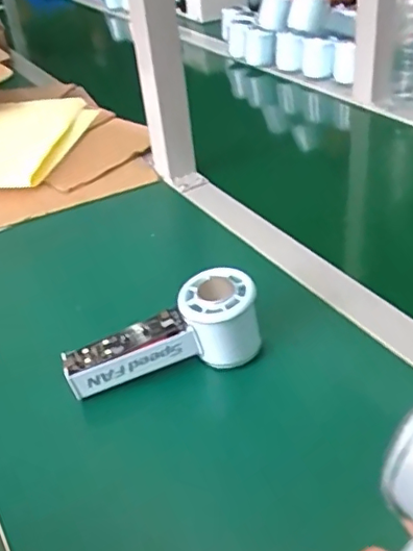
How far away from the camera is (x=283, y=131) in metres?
1.070

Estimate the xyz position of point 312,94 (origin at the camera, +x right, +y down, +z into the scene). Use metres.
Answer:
(0.177, -0.304, 0.954)

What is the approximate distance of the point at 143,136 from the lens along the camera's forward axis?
2.578ft

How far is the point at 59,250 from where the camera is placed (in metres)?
0.721

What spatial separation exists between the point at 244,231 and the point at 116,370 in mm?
276

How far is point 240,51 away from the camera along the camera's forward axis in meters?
1.055

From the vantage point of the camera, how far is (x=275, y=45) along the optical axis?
3.253 feet

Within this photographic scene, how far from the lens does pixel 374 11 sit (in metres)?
0.772

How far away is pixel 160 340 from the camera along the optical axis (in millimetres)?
435

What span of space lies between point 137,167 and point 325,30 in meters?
0.445

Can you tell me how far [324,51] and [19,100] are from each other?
0.499 m

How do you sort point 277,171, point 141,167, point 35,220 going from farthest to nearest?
point 277,171, point 141,167, point 35,220

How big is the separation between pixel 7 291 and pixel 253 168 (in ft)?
1.847

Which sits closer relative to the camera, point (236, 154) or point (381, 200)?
point (381, 200)

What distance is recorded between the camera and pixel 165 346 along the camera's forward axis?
0.438m

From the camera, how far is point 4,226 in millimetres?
661

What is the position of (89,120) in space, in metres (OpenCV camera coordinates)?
(-0.172, -0.228, 0.846)

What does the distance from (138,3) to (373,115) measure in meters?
0.413

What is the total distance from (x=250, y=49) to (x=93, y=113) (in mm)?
342

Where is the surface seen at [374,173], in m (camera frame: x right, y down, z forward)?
(0.276, -0.168, 0.937)

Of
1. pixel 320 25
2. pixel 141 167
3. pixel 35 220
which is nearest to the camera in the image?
pixel 35 220

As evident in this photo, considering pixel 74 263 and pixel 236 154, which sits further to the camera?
pixel 236 154

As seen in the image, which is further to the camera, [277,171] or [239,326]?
[277,171]
